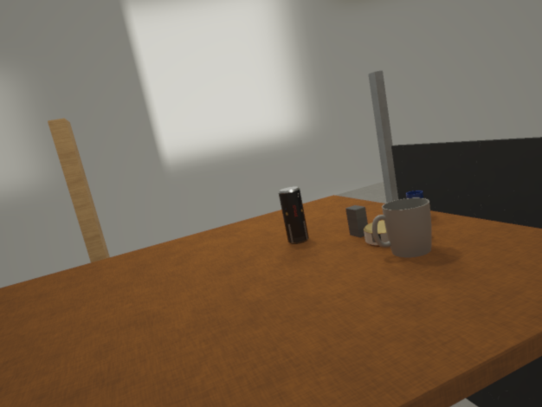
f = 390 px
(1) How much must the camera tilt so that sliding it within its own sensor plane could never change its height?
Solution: 80 deg
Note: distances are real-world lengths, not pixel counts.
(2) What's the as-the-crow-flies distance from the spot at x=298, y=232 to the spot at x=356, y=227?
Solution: 13.8 centimeters
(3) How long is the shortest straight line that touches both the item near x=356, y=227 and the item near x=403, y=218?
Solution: 11.3 centimeters
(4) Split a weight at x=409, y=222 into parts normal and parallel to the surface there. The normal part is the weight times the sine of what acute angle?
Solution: 1 deg
